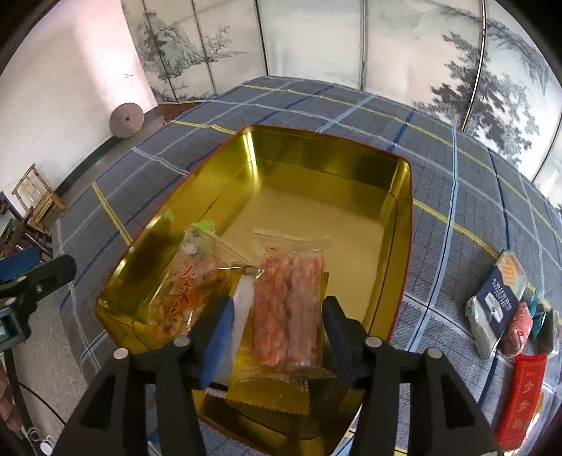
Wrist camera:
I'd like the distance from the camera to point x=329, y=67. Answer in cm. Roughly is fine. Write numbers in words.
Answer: seventy-three centimetres
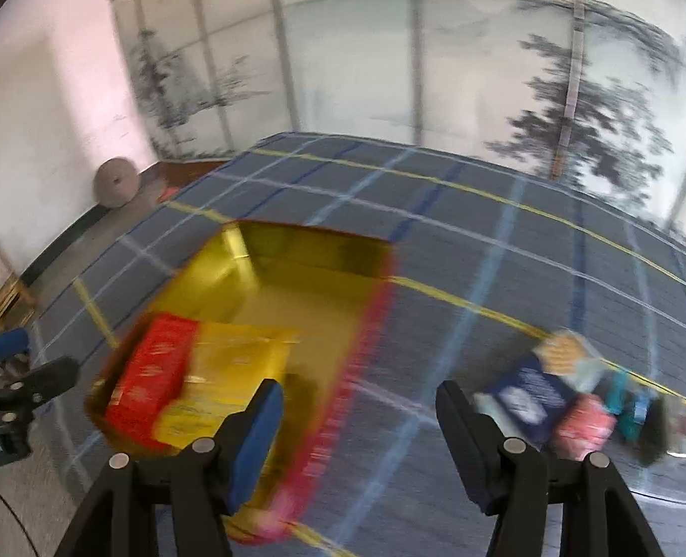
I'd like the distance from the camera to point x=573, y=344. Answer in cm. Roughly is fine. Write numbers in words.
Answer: nineteen centimetres
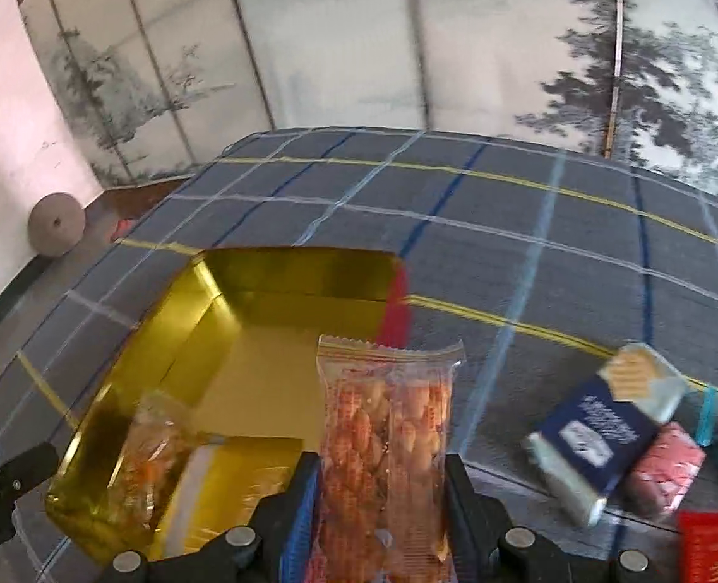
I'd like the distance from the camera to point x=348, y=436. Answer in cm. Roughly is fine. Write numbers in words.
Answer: eleven centimetres
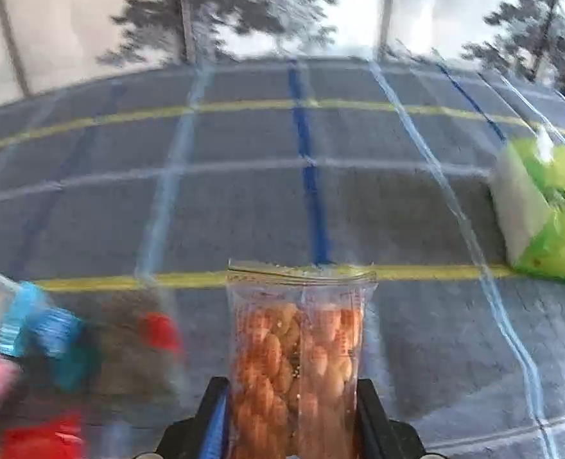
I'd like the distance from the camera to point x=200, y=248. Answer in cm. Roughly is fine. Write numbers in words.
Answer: twenty-four centimetres
